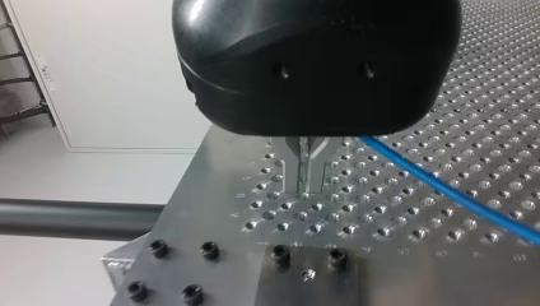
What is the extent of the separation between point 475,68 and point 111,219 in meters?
0.402

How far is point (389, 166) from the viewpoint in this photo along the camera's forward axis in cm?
28.7

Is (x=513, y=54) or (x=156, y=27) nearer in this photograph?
(x=513, y=54)

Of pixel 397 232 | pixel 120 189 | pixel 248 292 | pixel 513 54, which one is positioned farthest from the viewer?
pixel 120 189

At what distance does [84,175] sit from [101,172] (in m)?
0.062

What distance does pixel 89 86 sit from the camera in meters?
1.467

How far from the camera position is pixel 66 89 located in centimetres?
149.0

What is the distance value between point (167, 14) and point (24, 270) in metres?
0.913

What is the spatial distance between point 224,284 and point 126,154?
5.059 feet

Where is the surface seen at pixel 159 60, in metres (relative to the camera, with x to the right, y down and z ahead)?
(-0.405, -0.369, 1.371)

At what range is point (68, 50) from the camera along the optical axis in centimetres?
139.1

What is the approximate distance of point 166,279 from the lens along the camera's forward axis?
210mm

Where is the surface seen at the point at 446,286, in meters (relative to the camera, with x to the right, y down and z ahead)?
(0.087, 0.061, 0.197)

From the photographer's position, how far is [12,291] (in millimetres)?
1110

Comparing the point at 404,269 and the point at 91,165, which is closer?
the point at 404,269

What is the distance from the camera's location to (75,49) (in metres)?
1.382

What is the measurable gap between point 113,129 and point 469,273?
62.13 inches

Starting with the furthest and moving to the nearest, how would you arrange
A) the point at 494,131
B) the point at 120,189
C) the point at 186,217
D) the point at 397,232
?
the point at 120,189 → the point at 494,131 → the point at 186,217 → the point at 397,232

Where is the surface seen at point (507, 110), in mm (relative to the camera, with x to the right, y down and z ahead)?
(208, -49, 346)

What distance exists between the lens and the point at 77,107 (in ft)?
5.029

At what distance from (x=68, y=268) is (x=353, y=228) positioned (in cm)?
117.9

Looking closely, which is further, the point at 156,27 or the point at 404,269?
the point at 156,27

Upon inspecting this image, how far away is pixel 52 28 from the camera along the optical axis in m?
1.348
